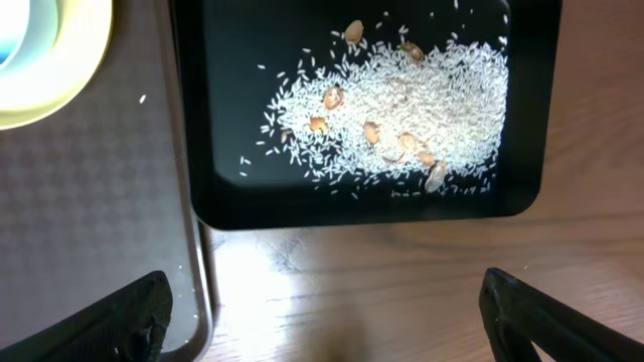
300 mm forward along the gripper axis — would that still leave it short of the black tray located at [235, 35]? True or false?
false
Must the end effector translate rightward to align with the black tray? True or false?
false
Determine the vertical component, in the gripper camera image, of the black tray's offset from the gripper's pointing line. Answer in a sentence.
Nudge it 68 mm up.
